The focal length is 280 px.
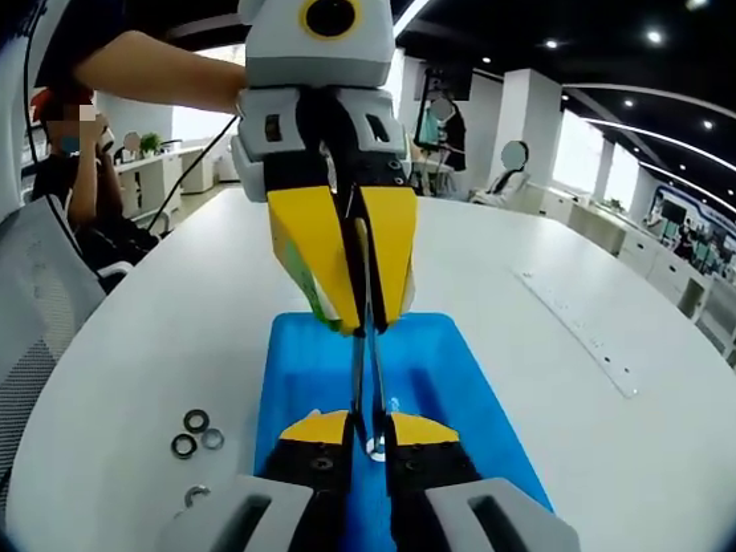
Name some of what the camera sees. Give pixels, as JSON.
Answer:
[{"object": "tweezers", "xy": [366, 362]}]

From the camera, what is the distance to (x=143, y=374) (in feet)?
0.529

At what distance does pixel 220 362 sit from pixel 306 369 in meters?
0.073

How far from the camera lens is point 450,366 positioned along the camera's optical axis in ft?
0.581

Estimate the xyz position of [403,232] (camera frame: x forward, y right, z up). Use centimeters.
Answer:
(9.1, 1.2, 1.4)

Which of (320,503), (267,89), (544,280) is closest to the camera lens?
(320,503)

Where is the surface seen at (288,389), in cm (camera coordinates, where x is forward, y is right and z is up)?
(17.8, -5.6, -7.8)

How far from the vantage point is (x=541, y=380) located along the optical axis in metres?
0.210

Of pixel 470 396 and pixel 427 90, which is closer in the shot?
pixel 470 396

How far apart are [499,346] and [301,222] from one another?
0.787 feet

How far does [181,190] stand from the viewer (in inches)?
120.53

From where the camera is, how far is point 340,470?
0.213ft

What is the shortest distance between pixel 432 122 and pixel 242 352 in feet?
6.448

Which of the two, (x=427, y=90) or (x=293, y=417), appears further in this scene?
(x=427, y=90)

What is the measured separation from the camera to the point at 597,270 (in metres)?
0.509

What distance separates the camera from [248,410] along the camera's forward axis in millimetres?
161

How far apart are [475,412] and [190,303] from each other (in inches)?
10.96

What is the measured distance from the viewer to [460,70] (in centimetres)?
140.7
